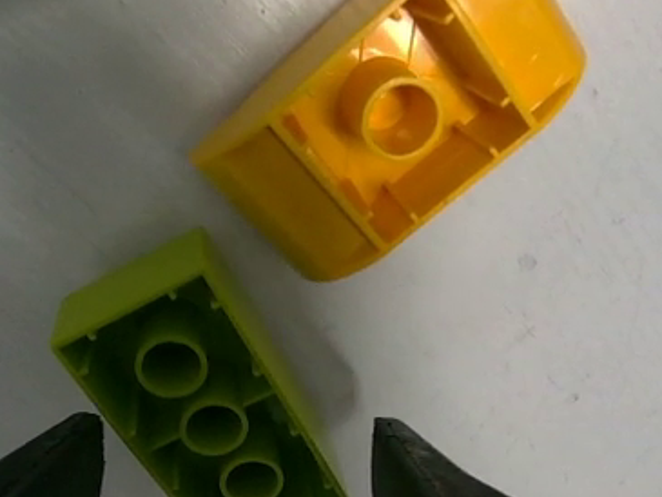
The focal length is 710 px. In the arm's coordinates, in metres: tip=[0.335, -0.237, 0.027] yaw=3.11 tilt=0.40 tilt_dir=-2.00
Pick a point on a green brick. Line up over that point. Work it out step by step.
Green brick: pixel (165, 343)
Spot straight below the gripper: (232, 431)
Error right in the picture ≈ -0.013 m
Error up in the picture ≈ 0.023 m
Picture right, in the arm's axes = (cos(yaw), sin(yaw)) = (cos(3.11), sin(3.11)) = (-1.000, 0.032)
Picture up, in the arm's axes = (-sin(yaw), cos(yaw)) = (-0.032, -1.000)
Move = error right * picture right + error up * picture up = -0.013 * (-1.000, 0.032) + 0.023 * (-0.032, -1.000) = (0.012, -0.023) m
New position = tip + move = (0.335, -0.237) + (0.012, -0.023) = (0.347, -0.260) m
Distance to move = sqrt(0.012^2 + (-0.023)^2) = 0.026 m
Lined up before the move (within 0.02 m)? 0.026 >= 0.02, so no
